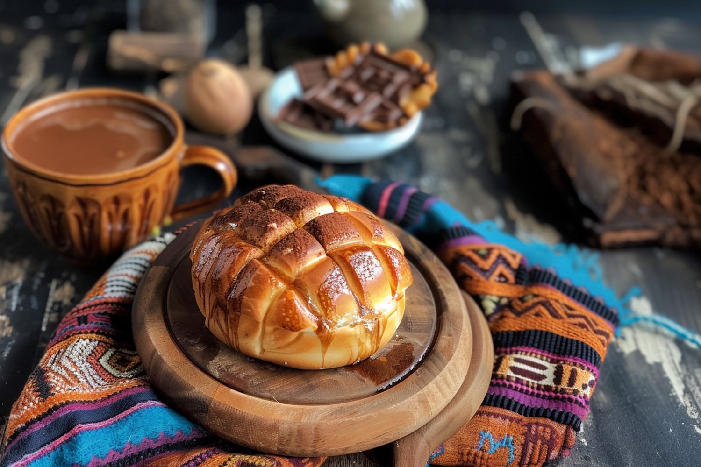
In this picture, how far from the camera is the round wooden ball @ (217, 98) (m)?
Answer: 0.69 meters
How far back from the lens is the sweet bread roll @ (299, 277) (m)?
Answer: 0.47 meters
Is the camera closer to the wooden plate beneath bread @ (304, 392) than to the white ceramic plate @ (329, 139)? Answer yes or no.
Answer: yes
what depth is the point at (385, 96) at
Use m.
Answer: 0.68 meters
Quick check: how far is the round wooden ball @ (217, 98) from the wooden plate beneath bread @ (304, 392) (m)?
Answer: 0.30 meters
